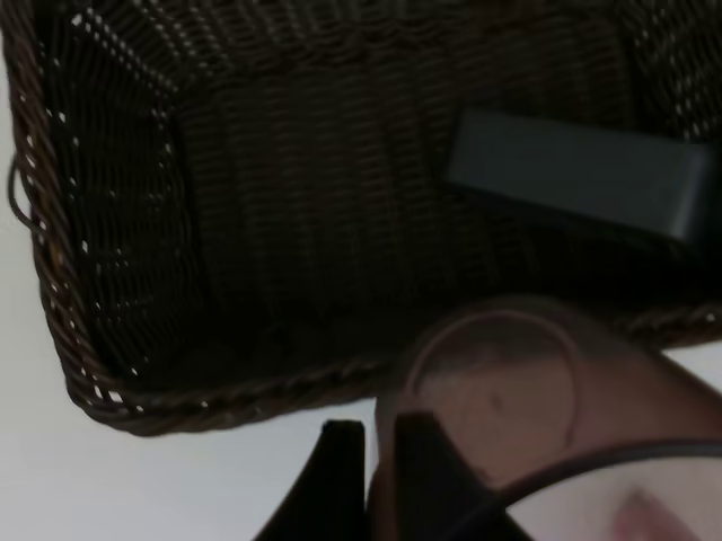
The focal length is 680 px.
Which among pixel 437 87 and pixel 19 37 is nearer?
pixel 19 37

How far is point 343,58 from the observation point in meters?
0.335

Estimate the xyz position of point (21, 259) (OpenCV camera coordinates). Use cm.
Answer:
(-17.3, -0.3, 35.5)

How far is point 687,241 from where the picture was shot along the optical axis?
0.233m

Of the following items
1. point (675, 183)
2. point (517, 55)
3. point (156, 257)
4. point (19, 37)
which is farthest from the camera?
point (517, 55)

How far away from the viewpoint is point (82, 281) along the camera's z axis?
0.256 meters

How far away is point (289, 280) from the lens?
330 mm

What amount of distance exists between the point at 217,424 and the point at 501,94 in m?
0.203

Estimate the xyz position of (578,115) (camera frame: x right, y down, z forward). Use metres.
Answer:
(0.103, -0.071, 0.327)

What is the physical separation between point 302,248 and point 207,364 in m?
0.080

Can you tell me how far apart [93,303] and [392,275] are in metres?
0.134

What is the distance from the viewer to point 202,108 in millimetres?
342

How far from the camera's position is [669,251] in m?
0.242

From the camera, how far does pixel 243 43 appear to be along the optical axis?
325mm

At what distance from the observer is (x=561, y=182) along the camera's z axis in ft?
0.794

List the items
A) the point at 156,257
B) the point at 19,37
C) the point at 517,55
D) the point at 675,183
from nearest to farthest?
1. the point at 675,183
2. the point at 19,37
3. the point at 156,257
4. the point at 517,55

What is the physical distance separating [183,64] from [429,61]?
0.117 metres

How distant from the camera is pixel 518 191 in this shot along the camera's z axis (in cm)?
24.7

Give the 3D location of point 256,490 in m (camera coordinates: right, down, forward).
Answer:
(-0.051, 0.112, 0.342)

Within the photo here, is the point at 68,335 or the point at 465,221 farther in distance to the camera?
the point at 465,221

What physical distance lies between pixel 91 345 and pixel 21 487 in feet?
0.501

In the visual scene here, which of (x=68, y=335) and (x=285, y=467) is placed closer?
(x=68, y=335)

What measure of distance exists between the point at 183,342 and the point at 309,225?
0.082 metres
